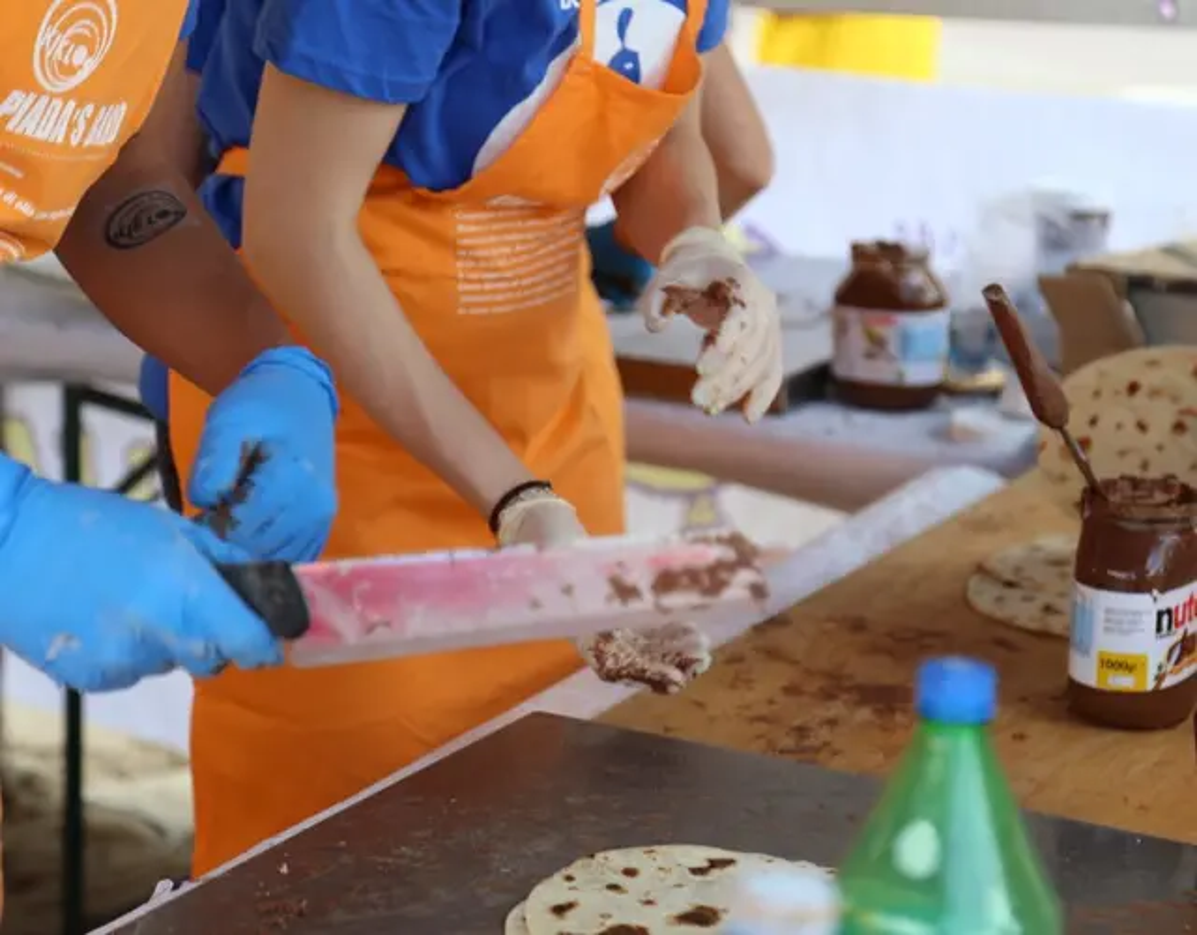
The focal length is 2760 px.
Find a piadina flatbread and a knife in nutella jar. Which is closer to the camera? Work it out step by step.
Piadina flatbread: at (1027, 586), depth ≈ 230.9 cm
Knife in nutella jar: at (1037, 378), depth ≈ 202.9 cm
Depths: 202.9 < 230.9
Answer: knife in nutella jar
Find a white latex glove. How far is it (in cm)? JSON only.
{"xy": [610, 647], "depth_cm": 202.6}
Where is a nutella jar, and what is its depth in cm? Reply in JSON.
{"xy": [891, 330], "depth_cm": 290.0}
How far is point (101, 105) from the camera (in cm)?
183.4
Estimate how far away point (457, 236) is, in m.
2.234
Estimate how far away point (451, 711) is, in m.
2.228
